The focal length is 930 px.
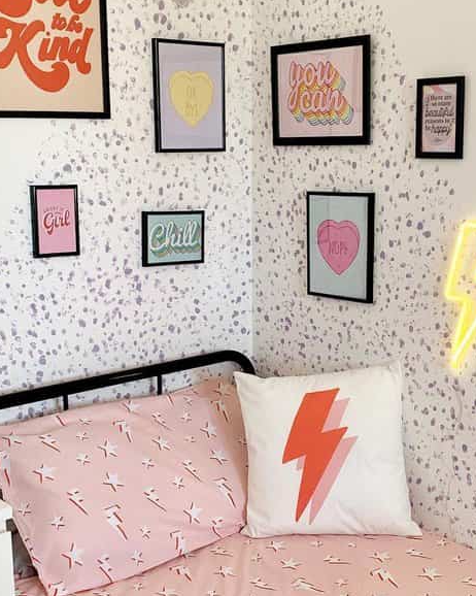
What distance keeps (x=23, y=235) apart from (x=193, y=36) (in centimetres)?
77

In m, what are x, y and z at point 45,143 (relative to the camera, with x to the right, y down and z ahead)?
(-0.49, -0.39, 2.40)

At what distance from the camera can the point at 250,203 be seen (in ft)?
9.42

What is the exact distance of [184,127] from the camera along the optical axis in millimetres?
2664

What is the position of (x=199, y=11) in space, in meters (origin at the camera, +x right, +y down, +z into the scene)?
(-0.11, -0.81, 2.67)

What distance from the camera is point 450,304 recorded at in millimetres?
2321

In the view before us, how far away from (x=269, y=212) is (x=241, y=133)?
251 millimetres

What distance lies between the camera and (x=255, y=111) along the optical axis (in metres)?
2.83

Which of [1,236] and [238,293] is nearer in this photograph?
[1,236]

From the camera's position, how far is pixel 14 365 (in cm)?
240

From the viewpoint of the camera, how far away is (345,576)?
7.10 ft

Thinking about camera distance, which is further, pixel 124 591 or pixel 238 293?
pixel 238 293

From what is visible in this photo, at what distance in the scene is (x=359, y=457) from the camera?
7.75 ft

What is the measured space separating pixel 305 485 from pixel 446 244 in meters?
0.70

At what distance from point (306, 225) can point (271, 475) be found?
2.46ft

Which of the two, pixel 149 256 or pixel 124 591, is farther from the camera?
pixel 149 256

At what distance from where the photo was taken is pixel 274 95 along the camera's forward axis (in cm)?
273

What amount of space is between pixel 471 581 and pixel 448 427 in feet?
1.30

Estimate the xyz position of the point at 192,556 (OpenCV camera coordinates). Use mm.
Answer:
(-113, 639, 2298)

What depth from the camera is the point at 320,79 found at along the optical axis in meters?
2.58

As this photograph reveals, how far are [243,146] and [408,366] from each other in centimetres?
86
